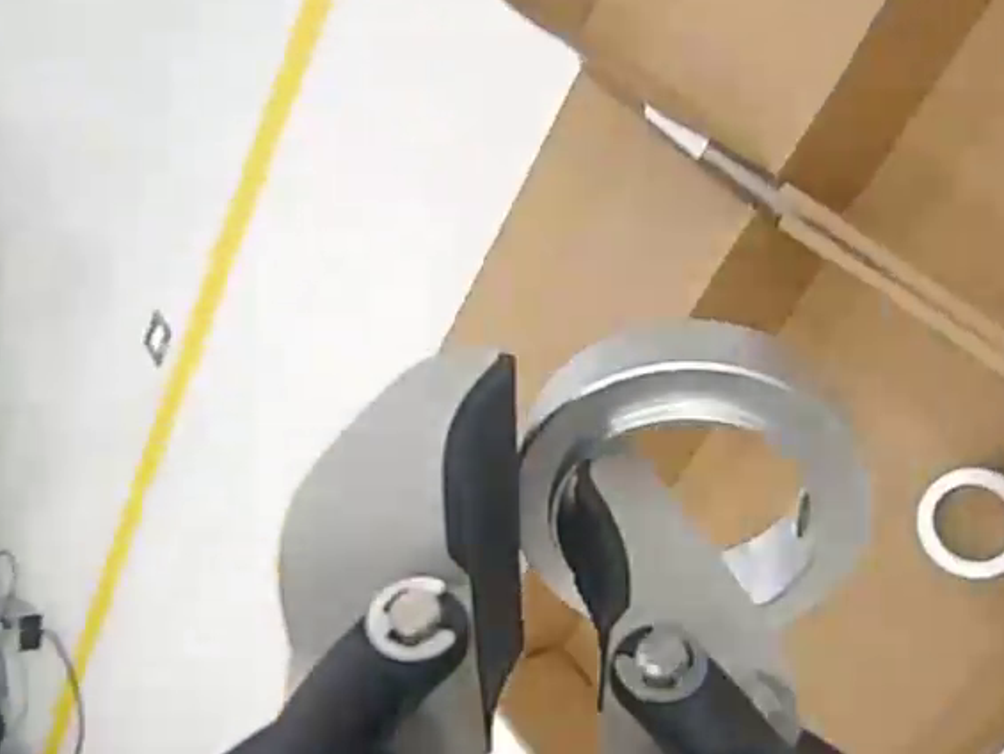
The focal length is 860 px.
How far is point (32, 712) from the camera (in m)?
2.881
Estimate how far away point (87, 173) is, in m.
2.484
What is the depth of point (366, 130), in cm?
171.5
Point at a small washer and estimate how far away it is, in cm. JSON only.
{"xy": [999, 486], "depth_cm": 37.1}
